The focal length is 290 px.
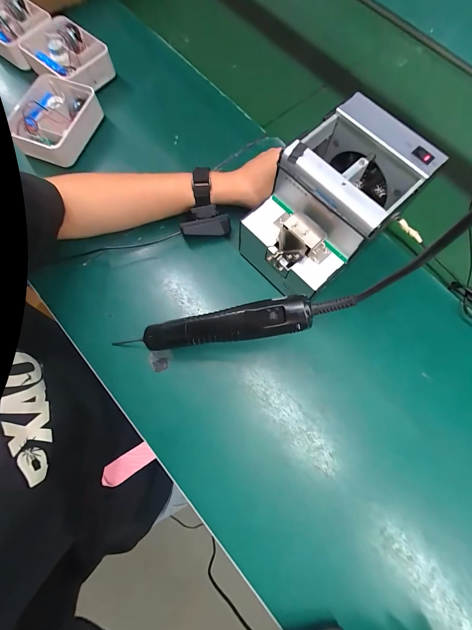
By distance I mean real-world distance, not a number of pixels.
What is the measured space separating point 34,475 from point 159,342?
165 mm

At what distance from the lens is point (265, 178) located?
0.376 m

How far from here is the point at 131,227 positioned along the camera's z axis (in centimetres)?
42.0

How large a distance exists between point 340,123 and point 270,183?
102mm

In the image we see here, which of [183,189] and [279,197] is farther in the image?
[183,189]

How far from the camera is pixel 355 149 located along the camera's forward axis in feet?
1.060

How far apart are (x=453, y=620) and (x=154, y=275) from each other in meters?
0.545

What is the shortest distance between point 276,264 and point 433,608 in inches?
16.39

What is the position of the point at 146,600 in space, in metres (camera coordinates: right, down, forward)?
(-0.269, 0.856, 0.855)

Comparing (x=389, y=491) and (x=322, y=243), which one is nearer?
(x=322, y=243)

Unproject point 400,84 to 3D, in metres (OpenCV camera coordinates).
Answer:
(0.311, -0.435, 0.538)

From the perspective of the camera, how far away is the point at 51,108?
42.7 centimetres

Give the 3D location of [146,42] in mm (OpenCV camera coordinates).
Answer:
(-167, -510, 534)

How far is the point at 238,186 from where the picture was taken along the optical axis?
38.8 cm

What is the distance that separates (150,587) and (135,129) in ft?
4.063

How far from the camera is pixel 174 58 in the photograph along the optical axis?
1.668 feet

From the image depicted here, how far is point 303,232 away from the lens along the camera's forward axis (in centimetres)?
31.7

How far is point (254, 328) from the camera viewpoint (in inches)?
11.63

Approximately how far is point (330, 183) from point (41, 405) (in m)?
0.358

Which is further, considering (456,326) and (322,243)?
(456,326)

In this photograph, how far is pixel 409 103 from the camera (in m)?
0.567
